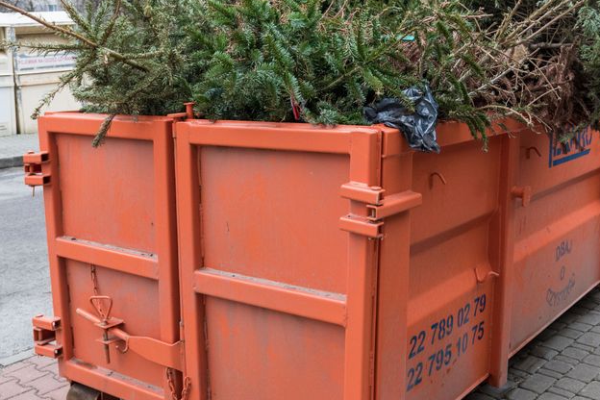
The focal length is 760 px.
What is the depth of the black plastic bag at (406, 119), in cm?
267.8
